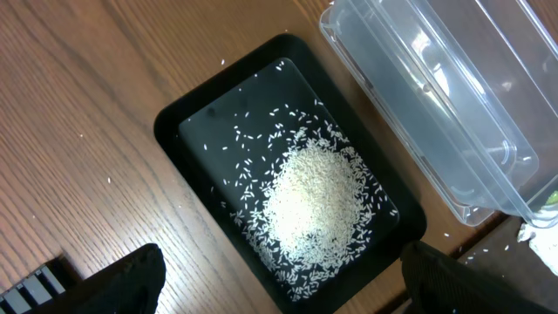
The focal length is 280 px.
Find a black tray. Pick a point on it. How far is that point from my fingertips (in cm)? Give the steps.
Where the fingertips would meet: at (278, 257), depth ≈ 9.5 cm
Black tray: at (231, 95), depth ≈ 32.8 cm
Forward = object depth - fingertip depth = 32.8 - 9.5 = 23.3 cm
Right of the fingertips ≈ -5.7 cm
Down from the fingertips ≈ -10.5 cm
Distance = √(forward² + right² + down²) = √(23.3² + (-5.7)² + (-10.5)²) = 26.2 cm
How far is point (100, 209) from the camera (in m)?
0.303
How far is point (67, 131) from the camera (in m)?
0.304
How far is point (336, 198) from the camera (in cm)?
33.6
